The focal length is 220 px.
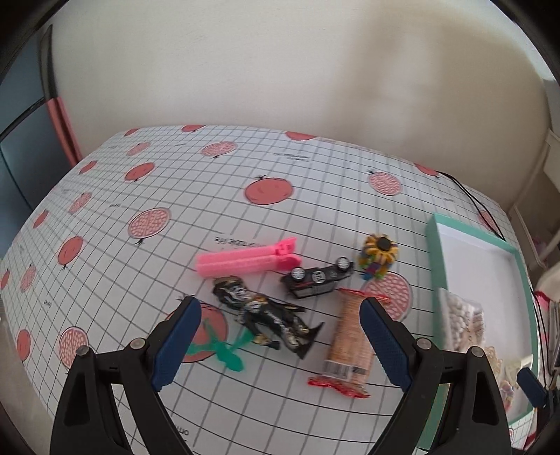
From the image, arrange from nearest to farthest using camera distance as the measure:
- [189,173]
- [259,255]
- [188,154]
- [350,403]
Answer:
[350,403] < [259,255] < [189,173] < [188,154]

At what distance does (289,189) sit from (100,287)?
0.987 feet

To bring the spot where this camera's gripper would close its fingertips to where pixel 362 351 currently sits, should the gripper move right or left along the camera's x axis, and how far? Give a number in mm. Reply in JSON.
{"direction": "right", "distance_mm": 68}

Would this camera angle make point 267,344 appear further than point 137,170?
No

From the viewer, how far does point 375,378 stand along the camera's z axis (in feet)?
0.507

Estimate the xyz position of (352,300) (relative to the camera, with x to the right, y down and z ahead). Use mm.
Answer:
(66, 53, 181)

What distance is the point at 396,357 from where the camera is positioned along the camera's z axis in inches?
2.61

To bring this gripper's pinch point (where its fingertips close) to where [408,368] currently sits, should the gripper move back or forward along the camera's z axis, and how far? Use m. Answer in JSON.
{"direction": "back", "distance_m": 0.073}

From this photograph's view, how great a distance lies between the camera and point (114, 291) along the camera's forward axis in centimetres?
20.2

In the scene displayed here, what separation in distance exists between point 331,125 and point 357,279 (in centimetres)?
39.1

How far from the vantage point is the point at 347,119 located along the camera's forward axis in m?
0.423

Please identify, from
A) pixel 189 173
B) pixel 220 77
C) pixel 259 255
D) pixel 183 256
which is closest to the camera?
pixel 259 255

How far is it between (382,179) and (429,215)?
10.5 centimetres

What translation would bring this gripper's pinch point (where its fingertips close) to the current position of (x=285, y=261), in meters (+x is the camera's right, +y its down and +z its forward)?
(0.006, -0.015, 0.081)

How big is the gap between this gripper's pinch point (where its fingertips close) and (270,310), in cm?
4.5

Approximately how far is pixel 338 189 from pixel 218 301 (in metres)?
0.232

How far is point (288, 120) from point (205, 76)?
0.266m

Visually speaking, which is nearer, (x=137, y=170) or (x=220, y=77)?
(x=137, y=170)

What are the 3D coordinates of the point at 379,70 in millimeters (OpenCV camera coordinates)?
(210, -359, 309)

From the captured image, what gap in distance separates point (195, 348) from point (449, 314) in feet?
0.751

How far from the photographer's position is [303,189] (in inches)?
12.30

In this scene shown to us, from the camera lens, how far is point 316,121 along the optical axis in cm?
45.2

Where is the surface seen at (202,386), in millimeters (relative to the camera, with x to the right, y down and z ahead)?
(-68, 128, 151)

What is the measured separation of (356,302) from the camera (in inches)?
7.06

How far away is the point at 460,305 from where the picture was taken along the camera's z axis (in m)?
0.132

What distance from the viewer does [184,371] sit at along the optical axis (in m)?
0.158

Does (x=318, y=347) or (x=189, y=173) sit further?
(x=189, y=173)
